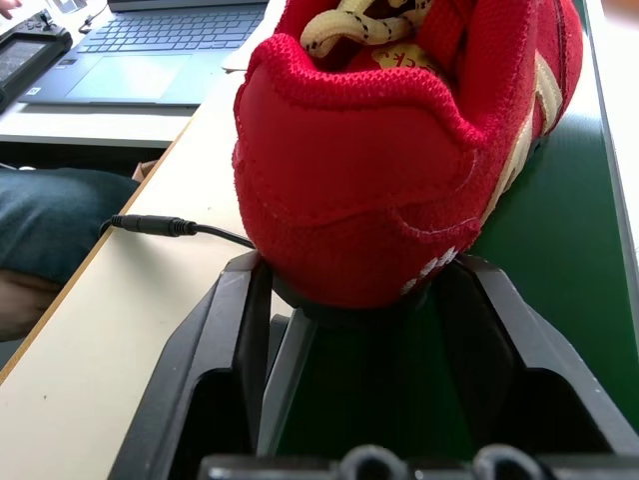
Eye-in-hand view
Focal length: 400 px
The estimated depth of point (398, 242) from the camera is 69 mm.
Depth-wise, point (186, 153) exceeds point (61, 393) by 86 mm.
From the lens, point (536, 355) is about 62 mm away.
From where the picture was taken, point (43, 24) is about 549 mm away.
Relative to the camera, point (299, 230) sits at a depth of 71 mm.
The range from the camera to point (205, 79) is 434 mm.
